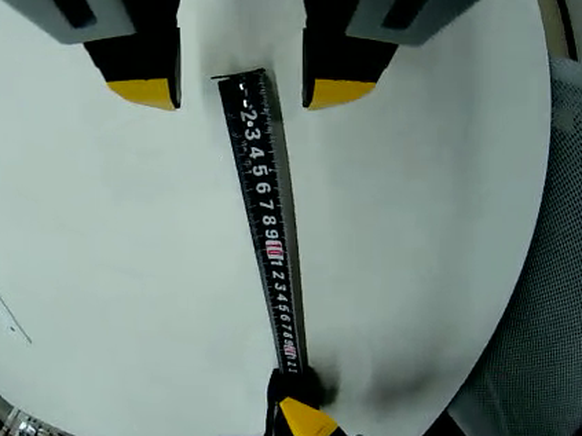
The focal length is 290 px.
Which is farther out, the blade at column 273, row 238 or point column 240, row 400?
point column 240, row 400

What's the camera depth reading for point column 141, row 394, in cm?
~28.2 centimeters

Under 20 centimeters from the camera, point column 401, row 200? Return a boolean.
true

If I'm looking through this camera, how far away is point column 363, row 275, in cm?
~19.5 centimeters

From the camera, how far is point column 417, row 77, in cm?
~13.9 centimeters

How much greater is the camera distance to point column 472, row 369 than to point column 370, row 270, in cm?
~9.2 centimeters

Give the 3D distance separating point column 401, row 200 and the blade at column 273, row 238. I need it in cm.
~8.2 centimeters

